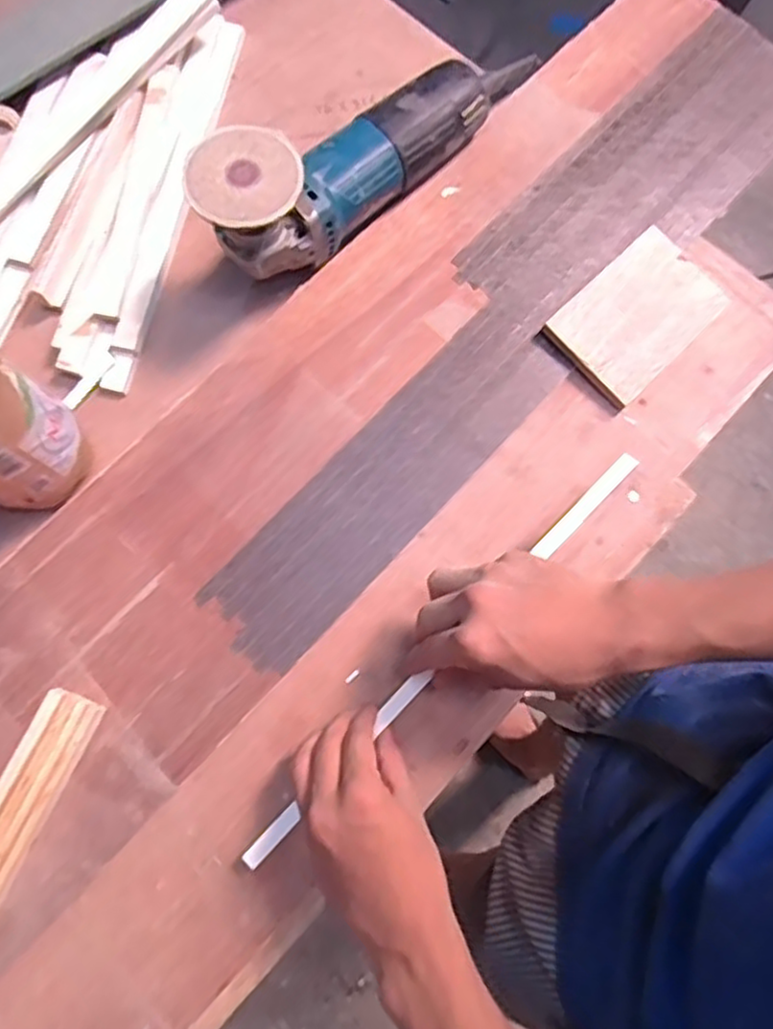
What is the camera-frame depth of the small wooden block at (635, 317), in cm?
54.3
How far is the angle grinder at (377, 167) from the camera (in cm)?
52.1
